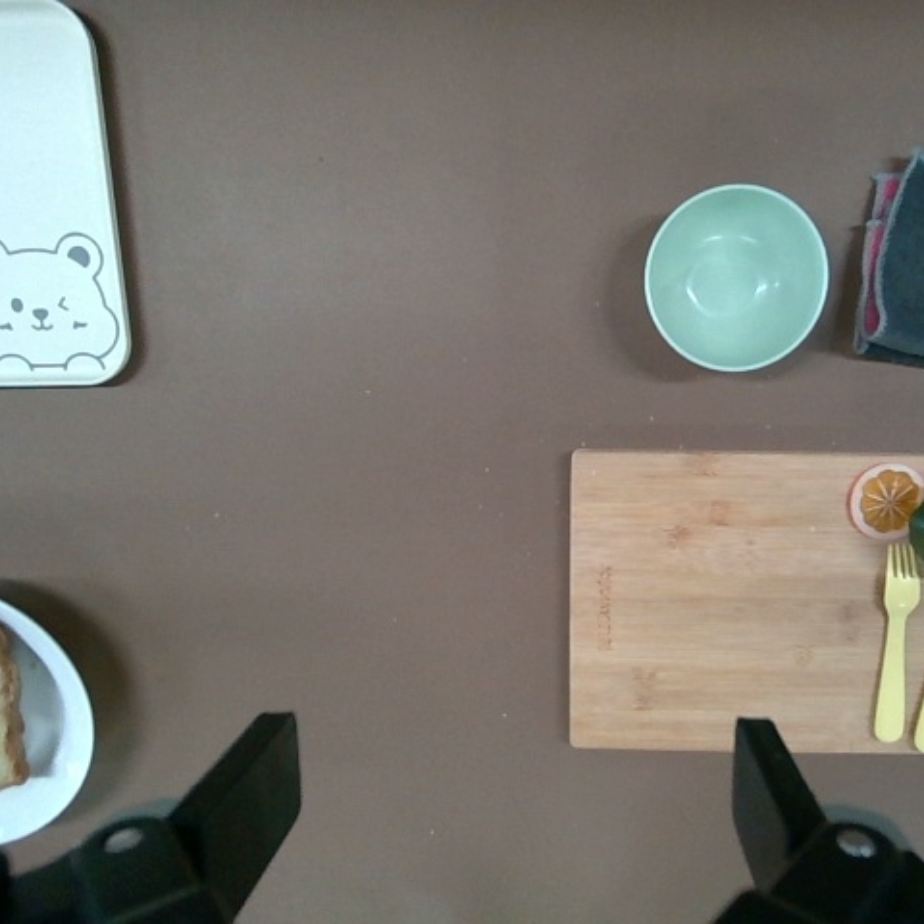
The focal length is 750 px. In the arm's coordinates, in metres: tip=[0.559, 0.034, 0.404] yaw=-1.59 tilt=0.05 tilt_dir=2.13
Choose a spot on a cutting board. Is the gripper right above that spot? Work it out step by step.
Cutting board: at (724, 595)
Going straight down, the gripper lands at: (576, 468)
Error right in the image ~ 0.112 m
Error up in the image ~ -0.100 m
Image right, in the arm's axes = (cos(yaw), sin(yaw)) = (cos(-1.59), sin(-1.59)) = (-0.019, -1.000)
Image up, in the arm's axes = (-sin(yaw), cos(yaw)) = (1.000, -0.019)
Move = error right * image right + error up * image up = 0.112 * (-0.019, -1.000) + (-0.100) * (1.000, -0.019) = (-0.102, -0.110) m
Goal = tip + move = (0.559, 0.034) + (-0.102, -0.110) = (0.457, -0.076) m
Length of the move = sqrt((-0.102)**2 + (-0.110)**2) = 0.150 m
Lined up (within 0.02 m)? 0.150 >= 0.02, so no
